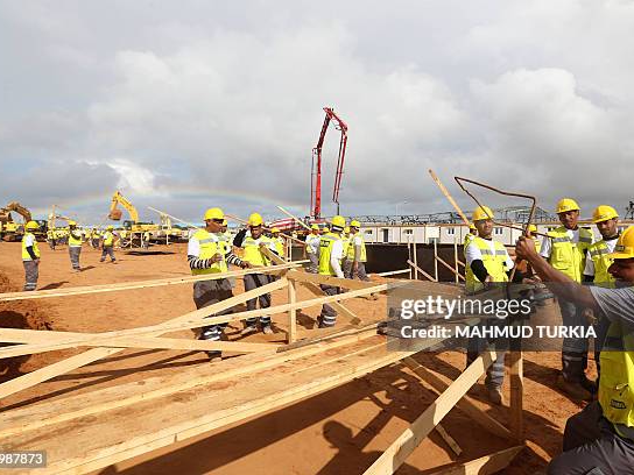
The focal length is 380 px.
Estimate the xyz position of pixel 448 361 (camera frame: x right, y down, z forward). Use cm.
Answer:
(203, 192, 580)

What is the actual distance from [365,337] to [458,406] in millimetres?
1191

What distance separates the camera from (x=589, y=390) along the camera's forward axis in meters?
4.45

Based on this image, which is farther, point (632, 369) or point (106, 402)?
point (106, 402)

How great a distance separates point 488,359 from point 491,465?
32.2 inches

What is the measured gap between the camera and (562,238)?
5.06m

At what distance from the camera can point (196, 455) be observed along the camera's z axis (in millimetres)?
3376

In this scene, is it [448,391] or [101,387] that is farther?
[101,387]

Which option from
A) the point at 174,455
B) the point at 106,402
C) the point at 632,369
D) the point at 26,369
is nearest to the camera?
the point at 632,369

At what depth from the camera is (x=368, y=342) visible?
12.0ft

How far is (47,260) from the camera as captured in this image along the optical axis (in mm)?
21524

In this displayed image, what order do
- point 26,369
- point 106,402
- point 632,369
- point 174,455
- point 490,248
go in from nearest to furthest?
point 632,369 < point 106,402 < point 174,455 < point 490,248 < point 26,369

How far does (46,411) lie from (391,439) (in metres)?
2.88

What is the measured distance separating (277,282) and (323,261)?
120 inches

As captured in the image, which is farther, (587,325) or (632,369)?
(587,325)

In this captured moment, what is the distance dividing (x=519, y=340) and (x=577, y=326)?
1.71 meters

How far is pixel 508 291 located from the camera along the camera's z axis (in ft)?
12.1

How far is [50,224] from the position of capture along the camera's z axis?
117 feet

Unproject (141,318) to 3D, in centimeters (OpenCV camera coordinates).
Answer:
(-405, 188, 880)

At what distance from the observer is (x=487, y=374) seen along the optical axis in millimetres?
4619

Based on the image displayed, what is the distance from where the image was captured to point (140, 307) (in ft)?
31.9

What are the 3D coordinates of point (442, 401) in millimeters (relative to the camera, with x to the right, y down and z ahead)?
(908, 1186, 2722)

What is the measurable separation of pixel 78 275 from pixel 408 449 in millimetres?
16796
